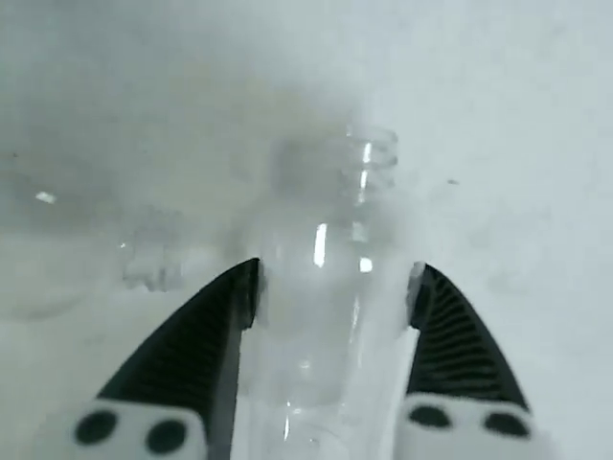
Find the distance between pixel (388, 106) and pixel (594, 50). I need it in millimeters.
From pixel (388, 106) to pixel (594, 50) it is 51 millimeters.
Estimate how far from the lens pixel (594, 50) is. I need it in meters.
From the viewpoint of this photo, pixel (594, 50) is 0.105 meters away.
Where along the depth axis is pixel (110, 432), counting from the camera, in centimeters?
From where the picture was taken, pixel (110, 432) is about 7.0 centimeters away.
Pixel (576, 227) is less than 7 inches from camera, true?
yes
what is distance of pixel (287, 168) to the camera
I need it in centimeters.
Pixel (287, 168) has a depth from the camera of 11.6 centimeters.
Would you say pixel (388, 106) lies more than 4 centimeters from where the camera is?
yes
